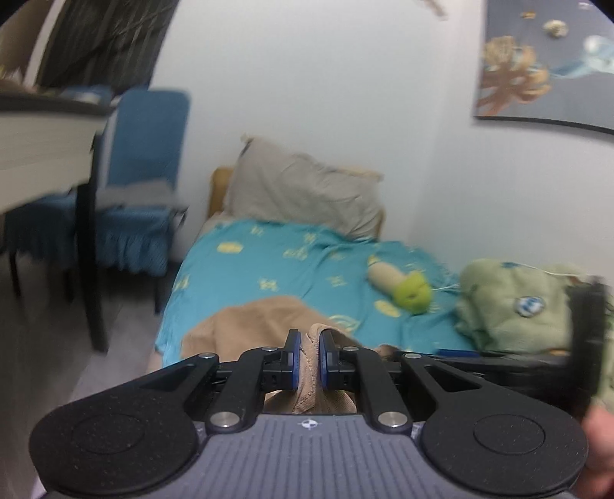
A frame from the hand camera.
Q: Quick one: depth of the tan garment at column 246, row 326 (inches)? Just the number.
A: 16.2
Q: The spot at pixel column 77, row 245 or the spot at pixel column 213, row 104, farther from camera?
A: spot at pixel column 213, row 104
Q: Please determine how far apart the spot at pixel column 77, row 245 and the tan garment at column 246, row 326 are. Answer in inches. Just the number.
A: 24.1
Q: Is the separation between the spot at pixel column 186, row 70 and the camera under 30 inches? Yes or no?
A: no
